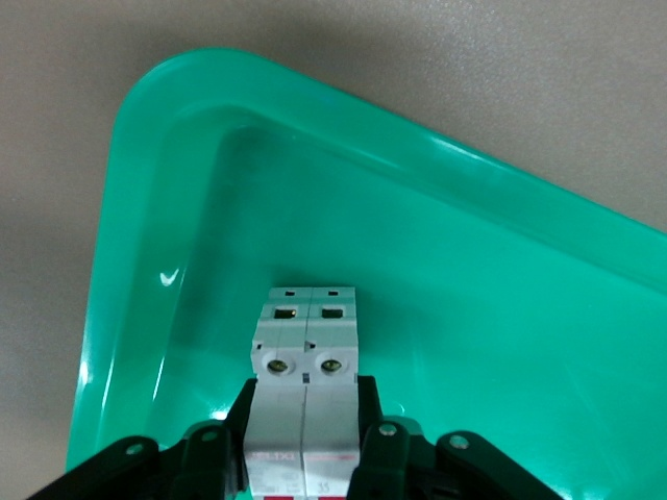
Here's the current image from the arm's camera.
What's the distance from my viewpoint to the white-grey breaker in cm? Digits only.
13
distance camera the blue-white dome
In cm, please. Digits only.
Not in this picture
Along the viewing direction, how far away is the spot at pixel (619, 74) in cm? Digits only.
13
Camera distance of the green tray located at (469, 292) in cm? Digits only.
17
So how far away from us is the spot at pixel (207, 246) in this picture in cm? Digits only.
16
